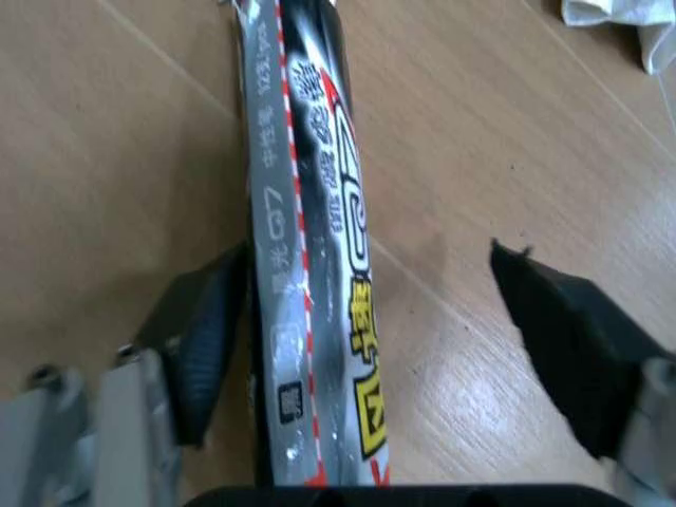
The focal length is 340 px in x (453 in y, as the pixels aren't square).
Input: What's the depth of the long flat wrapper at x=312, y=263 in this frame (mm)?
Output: 99 millimeters, roughly.
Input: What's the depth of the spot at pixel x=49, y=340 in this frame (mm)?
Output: 115 millimeters, roughly.
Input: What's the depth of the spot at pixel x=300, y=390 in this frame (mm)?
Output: 93 millimeters, roughly.
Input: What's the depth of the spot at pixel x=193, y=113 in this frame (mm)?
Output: 137 millimeters, roughly.
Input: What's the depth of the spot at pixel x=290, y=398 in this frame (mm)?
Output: 92 millimeters, roughly.
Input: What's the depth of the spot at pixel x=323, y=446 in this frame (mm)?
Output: 94 millimeters, roughly.
